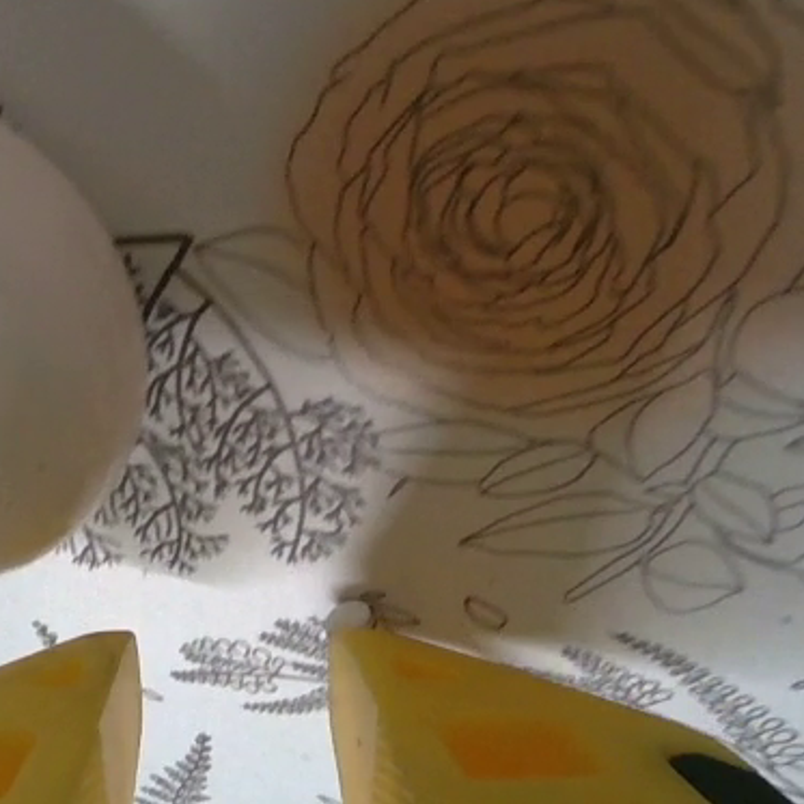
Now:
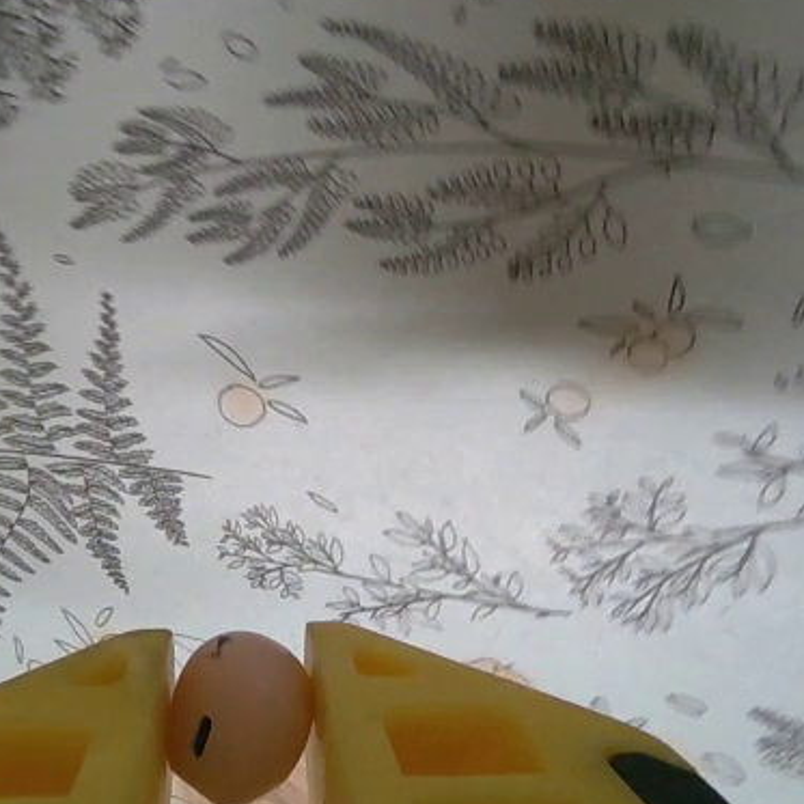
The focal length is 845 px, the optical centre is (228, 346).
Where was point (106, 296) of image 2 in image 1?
[203, 736]
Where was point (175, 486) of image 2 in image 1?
out of view
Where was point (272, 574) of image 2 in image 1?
out of view
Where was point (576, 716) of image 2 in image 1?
on the gripper
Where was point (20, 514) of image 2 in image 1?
out of view
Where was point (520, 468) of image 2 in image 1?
out of view
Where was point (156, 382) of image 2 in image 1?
out of view
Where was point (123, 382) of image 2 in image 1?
[203, 797]
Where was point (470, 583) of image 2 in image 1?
out of view
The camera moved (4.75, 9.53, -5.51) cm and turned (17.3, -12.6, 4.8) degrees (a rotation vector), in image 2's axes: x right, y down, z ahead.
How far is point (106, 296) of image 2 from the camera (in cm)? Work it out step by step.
Same point in image 1: (203, 736)
Lens distortion: small
Without the rotation = (203, 736) rotated by (-17.3, 12.6, -4.8) degrees = (462, 1118)
Parallax in y = 1118 - 296 = 822 px
Pixels from centre = 1118 - 346 = 772 px
Depth = (focal length * move down - pixels from centre * move ahead) / parallax = (845 * 9.53 - 772 * (-5.51)) / 822 = (8052.85 - (-4253.72)) / 822 = 12306.57 / 822 = 15.0 cm
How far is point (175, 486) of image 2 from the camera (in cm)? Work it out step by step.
Same point in image 1: out of view, so can't triangulate
Depth by eye ≈ 15.6 cm
